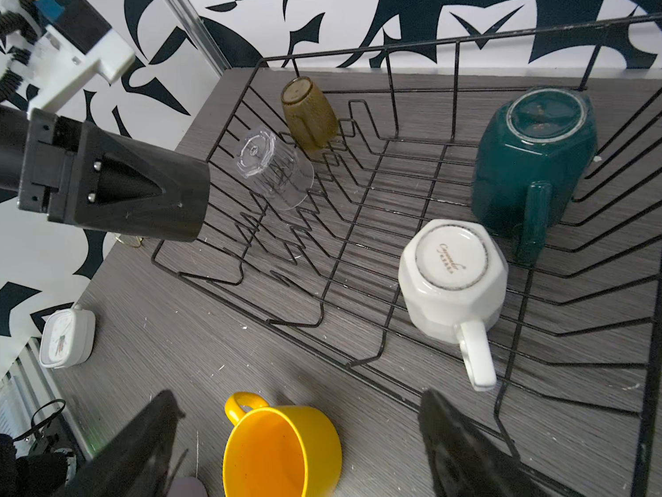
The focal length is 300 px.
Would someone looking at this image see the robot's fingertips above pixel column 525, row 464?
Yes.
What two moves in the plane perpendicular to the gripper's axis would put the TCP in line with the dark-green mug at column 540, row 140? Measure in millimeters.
177 millimeters right, then 48 millimeters up.
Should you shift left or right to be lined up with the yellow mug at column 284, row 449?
Left.
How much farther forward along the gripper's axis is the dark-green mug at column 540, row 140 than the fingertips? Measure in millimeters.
~155 millimeters.
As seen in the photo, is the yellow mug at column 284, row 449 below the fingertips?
Yes.
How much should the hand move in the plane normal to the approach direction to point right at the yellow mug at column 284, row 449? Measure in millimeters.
13 millimeters left, then 254 millimeters down.
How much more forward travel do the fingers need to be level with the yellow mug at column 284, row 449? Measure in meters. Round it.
~0.13 meters.
